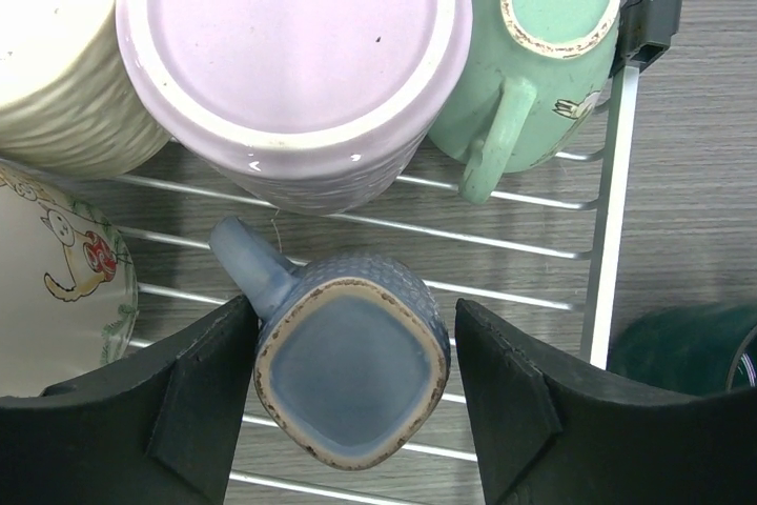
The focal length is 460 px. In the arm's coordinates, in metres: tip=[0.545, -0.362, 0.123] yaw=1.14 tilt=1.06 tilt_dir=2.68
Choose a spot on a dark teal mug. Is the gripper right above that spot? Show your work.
Dark teal mug: at (698, 349)
Spot straight below the gripper: (355, 309)
Error right in the picture ≈ 0.139 m
Error up in the picture ≈ -0.014 m
Picture right, in the arm's axes = (cos(yaw), sin(yaw)) = (cos(1.14), sin(1.14)) = (0.418, 0.909)
Picture up, in the arm's axes = (-sin(yaw), cos(yaw)) = (-0.909, 0.418)
Move = error right * picture right + error up * picture up = 0.139 * (0.418, 0.909) + (-0.014) * (-0.909, 0.418) = (0.071, 0.120) m
Target = tip + move = (0.545, -0.362) + (0.071, 0.120) = (0.616, -0.242) m
Length of the move = sqrt(0.071^2 + 0.120^2) = 0.139 m
Lined up (within 0.02 m)? 0.139 >= 0.02, so no
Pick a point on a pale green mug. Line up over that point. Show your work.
Pale green mug: at (522, 102)
Spot straight below the gripper: (355, 309)
Error right in the picture ≈ 0.059 m
Error up in the picture ≈ 0.073 m
Picture right, in the arm's axes = (cos(yaw), sin(yaw)) = (cos(1.14), sin(1.14)) = (0.418, 0.909)
Picture up, in the arm's axes = (-sin(yaw), cos(yaw)) = (-0.909, 0.418)
Move = error right * picture right + error up * picture up = 0.059 * (0.418, 0.909) + 0.073 * (-0.909, 0.418) = (-0.042, 0.084) m
Target = tip + move = (0.545, -0.362) + (-0.042, 0.084) = (0.503, -0.278) m
Length of the move = sqrt((-0.042)^2 + 0.084^2) = 0.094 m
Lined up before moving (within 0.02 m)? 0.094 >= 0.02, so no
